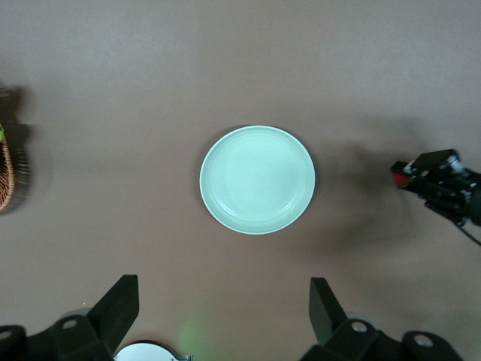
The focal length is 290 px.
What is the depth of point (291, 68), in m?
0.465
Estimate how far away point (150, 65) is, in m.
0.461
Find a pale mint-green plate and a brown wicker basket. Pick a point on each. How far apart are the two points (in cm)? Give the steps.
Pale mint-green plate: at (258, 176), depth ≈ 52.1 cm
Brown wicker basket: at (7, 178), depth ≈ 49.6 cm
Offset in the image plane ≈ 43.1 cm
Depth offset = 52.1 - 49.6 = 2.5 cm
Distance = sqrt(offset in the image plane^2 + depth offset^2) = sqrt(43.1^2 + 2.5^2) = 43.2 cm
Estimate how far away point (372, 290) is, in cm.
61.3
